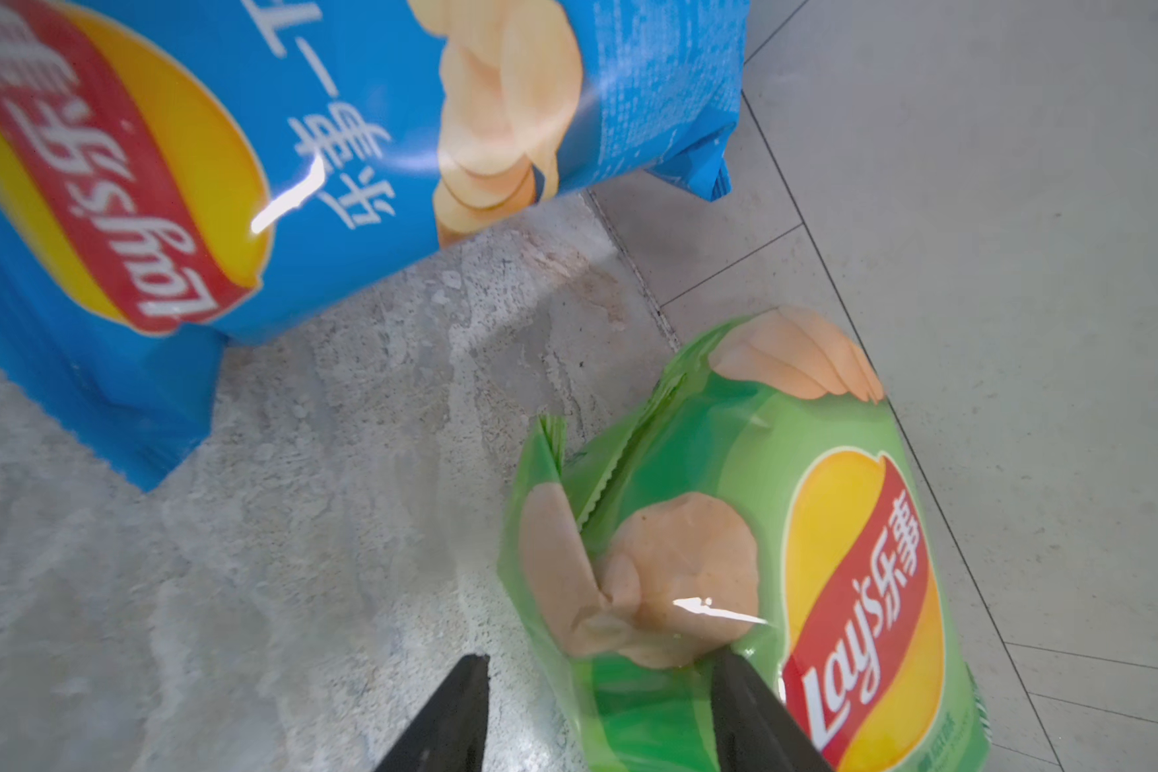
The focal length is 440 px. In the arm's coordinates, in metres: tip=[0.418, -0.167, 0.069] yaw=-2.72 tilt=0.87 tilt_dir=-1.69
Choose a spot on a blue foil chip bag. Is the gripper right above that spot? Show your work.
Blue foil chip bag: at (234, 155)
Spot straight below the gripper: (604, 673)
Offset right in the image ~ -0.074 m
Offset up in the image ~ 0.078 m
Image right, in the arm's axes = (cos(yaw), sin(yaw)) = (cos(-2.72), sin(-2.72)) = (-0.912, -0.409)
Image up, in the arm's axes = (-sin(yaw), cos(yaw)) = (0.409, -0.912)
Move = offset right * image right + offset up * image up = -0.074 * (-0.912, -0.409) + 0.078 * (0.409, -0.912) = (0.099, -0.041) m
New position = tip + move = (0.418, -0.167) + (0.099, -0.041) = (0.517, -0.208) m
Distance to move = sqrt(0.099**2 + (-0.041)**2) = 0.107 m
Lined up (within 0.02 m)? 0.107 >= 0.02, so no
